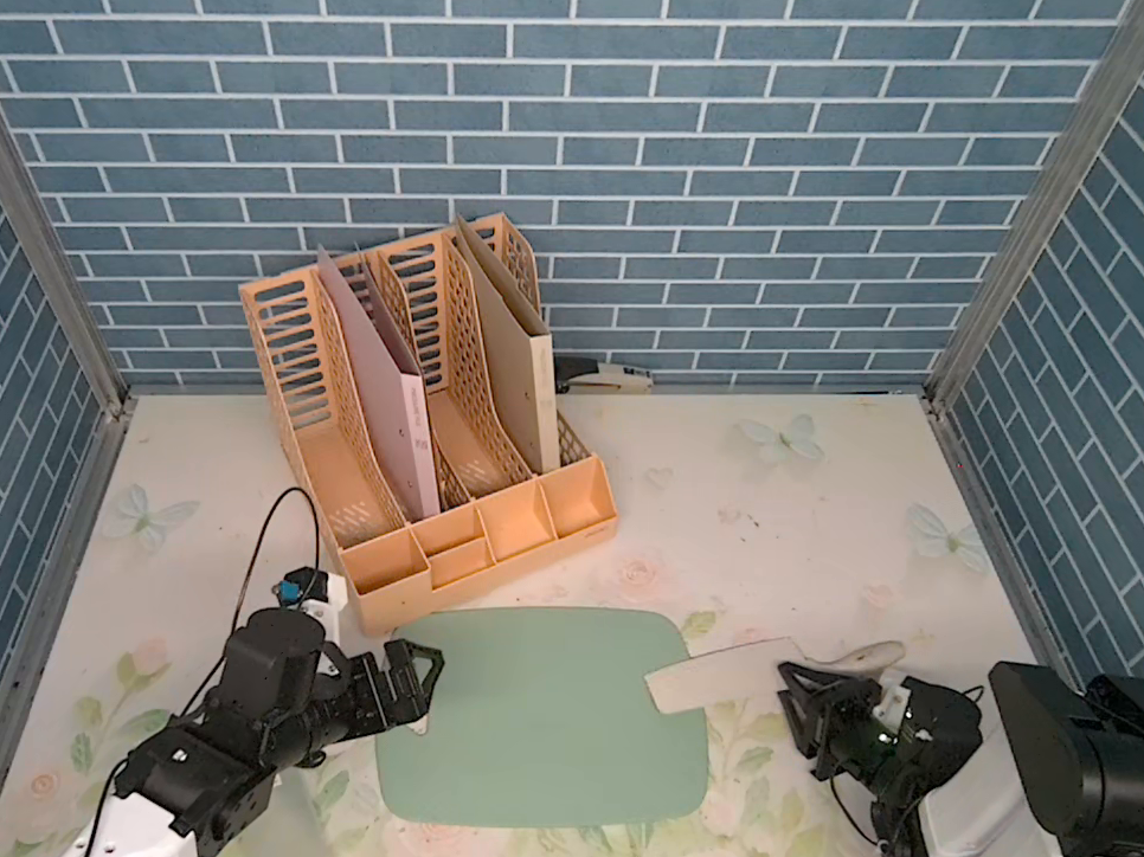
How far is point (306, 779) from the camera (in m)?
0.879
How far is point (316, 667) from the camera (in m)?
0.641
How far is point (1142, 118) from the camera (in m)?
0.899
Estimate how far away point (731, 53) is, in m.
0.901
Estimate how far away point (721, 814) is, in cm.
86.7
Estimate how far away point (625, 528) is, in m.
1.089
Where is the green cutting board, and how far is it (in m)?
(533, 719), 0.927 m
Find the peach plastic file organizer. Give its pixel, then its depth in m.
(412, 379), 0.824 m
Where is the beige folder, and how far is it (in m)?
(526, 343), 0.868 m
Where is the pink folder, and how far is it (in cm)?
(393, 392), 83.4 cm
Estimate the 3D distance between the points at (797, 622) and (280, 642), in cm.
64.5
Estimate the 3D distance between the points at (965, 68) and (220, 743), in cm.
97.5
